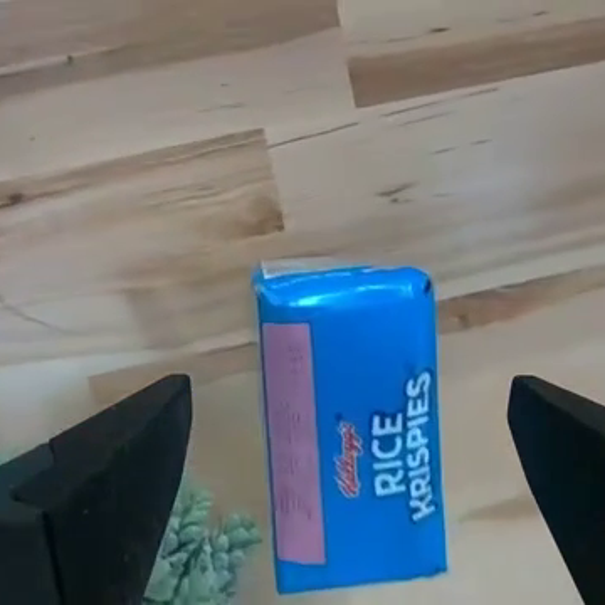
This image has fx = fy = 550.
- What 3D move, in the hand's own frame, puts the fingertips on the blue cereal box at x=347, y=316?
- left: 0.002 metres, up: 0.013 metres, forward: 0.014 metres
